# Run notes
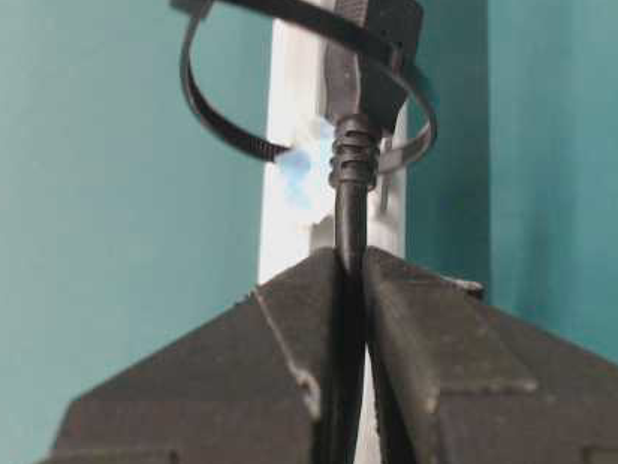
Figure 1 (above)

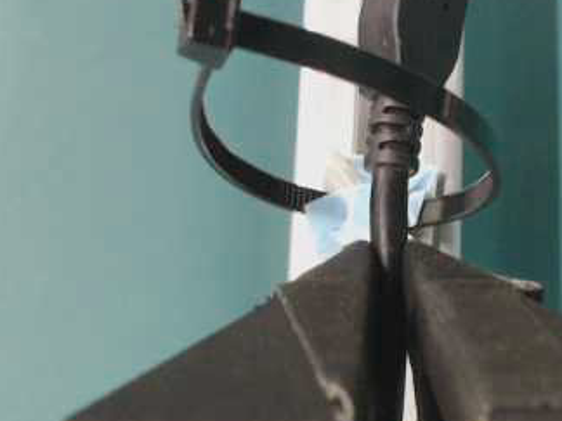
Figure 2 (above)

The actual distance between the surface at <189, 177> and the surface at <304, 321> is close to 13 cm.
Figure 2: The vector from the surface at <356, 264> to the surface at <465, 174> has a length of 9 cm.
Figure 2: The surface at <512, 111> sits 23 cm from the camera.
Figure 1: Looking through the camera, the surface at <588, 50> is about 24 cm away.
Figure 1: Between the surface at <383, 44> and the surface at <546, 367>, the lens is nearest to the surface at <546, 367>.
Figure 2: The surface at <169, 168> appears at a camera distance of 24 cm.
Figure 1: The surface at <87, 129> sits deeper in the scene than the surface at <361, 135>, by 8 cm.
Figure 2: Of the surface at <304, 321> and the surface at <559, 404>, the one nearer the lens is the surface at <559, 404>.
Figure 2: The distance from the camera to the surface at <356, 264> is 14 cm.
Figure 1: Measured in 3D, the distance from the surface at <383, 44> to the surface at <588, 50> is 9 cm.
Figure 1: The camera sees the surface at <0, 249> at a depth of 23 cm.
